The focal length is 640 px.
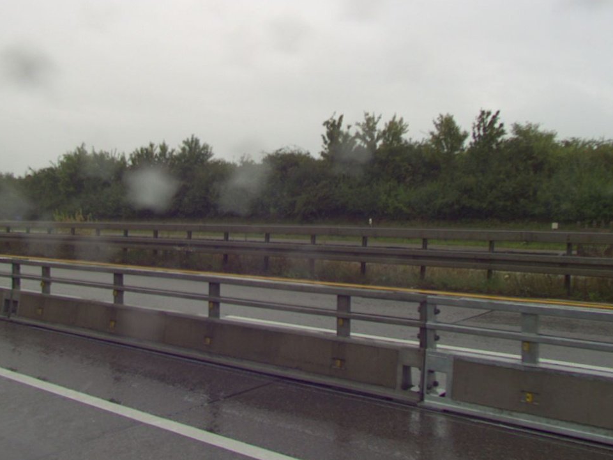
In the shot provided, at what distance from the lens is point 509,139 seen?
1589 inches

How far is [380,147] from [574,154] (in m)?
12.6

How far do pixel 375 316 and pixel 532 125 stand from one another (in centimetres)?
3298

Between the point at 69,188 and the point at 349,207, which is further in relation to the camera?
the point at 69,188

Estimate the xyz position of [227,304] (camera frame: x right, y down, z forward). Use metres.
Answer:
(-1.32, 1.19, 10.45)

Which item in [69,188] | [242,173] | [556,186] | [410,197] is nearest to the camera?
[556,186]

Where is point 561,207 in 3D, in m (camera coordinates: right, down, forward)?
(13.30, -1.21, 36.07)

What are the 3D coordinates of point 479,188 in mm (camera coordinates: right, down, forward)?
(9774, -2358, 38323)

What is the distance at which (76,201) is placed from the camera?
60.1m

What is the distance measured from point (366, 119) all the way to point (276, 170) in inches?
310

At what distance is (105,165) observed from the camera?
195 feet

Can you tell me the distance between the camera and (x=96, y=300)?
1053cm

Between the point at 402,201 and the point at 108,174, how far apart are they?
30.7m

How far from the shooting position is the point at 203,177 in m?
49.4

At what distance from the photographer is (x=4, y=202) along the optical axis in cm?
6460

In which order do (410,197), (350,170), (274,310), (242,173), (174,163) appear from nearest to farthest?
(274,310) → (410,197) → (350,170) → (242,173) → (174,163)

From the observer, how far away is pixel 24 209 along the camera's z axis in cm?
6224

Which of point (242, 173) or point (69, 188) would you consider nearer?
point (242, 173)

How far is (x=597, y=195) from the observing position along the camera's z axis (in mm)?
35019

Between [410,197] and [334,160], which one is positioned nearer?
[410,197]

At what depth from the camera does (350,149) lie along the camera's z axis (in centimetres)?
4577

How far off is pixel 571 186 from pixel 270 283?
26827 mm

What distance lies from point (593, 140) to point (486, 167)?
569 cm
